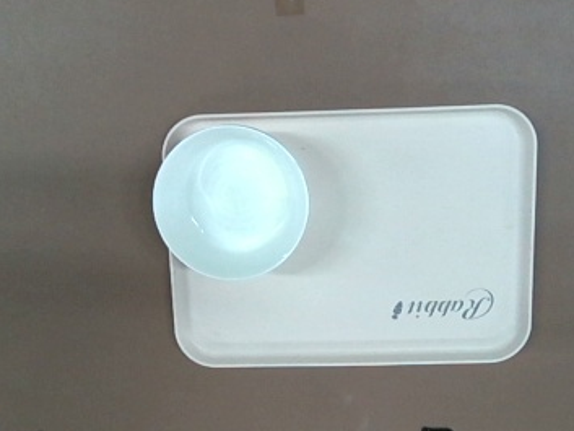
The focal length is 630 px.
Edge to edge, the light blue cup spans five inches.
